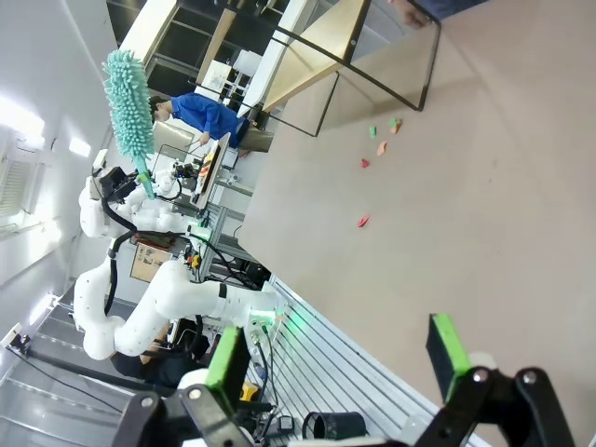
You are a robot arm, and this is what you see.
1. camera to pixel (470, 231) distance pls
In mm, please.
357 millimetres.
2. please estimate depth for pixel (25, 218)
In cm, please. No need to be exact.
281 centimetres.
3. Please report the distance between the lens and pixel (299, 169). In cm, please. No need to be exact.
87 centimetres.
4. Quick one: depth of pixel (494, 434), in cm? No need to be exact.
24 centimetres.
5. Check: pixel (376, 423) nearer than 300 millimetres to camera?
No.
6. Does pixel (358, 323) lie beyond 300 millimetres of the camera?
Yes.
